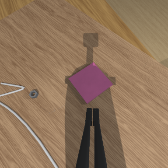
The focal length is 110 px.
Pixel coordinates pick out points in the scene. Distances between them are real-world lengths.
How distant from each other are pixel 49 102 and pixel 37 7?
332mm

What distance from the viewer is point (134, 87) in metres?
0.263

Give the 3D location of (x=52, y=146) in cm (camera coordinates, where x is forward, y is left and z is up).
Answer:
(23.3, 6.3, -12.5)

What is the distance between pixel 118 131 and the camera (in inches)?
9.08

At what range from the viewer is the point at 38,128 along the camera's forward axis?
24.8 centimetres

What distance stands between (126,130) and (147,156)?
6.0 cm

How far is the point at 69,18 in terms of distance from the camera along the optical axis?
0.364 metres

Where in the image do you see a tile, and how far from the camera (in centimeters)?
(90, 82), 27.1 centimeters

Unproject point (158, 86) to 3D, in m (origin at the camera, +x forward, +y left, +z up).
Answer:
(0.259, -0.182, -0.007)

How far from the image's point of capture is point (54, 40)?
0.335m

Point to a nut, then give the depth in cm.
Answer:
(31, 93), 27.3 cm

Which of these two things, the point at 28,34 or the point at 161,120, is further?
the point at 28,34

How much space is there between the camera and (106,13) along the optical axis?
14.27 inches

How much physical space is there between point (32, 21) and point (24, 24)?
0.027 m

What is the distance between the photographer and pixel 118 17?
35.3cm

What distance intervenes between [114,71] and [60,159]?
226mm

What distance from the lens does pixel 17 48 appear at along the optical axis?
0.332m
